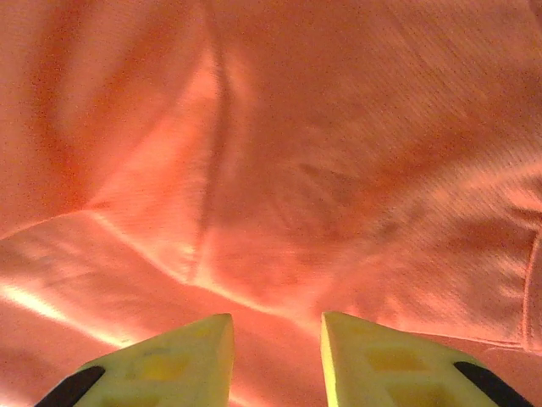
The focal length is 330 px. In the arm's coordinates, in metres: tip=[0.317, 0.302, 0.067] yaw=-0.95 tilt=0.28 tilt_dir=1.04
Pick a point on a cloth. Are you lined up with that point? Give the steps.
Cloth: pixel (273, 163)
Where the gripper would land: (288, 267)
Offset right in the picture ≈ -0.006 m
Offset up in the picture ≈ 0.043 m
Picture right, in the arm's axes = (cos(yaw), sin(yaw)) = (cos(-0.95), sin(-0.95)) = (0.582, -0.813)
Picture up, in the arm's axes = (-sin(yaw), cos(yaw)) = (0.813, 0.582)
Move = offset right * picture right + offset up * picture up = -0.006 * (0.582, -0.813) + 0.043 * (0.813, 0.582) = (0.031, 0.030) m
Goal = tip + move = (0.317, 0.302) + (0.031, 0.030) = (0.348, 0.332) m
Distance to move = sqrt(0.031^2 + 0.030^2) = 0.043 m
Lined up (within 0.02 m)? 0.043 >= 0.02, so no
